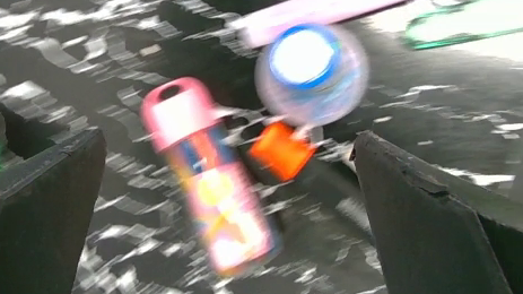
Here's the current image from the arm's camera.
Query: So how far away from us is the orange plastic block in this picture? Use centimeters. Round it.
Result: 29 centimeters
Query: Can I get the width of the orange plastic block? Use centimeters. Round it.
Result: 3 centimeters
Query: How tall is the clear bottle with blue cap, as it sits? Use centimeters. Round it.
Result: 12 centimeters
